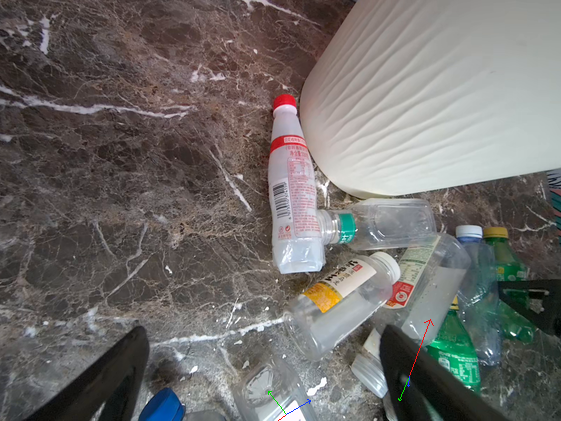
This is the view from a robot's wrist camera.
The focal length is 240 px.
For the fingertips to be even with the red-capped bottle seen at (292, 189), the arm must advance 167mm.
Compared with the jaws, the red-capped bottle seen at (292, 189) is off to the right.
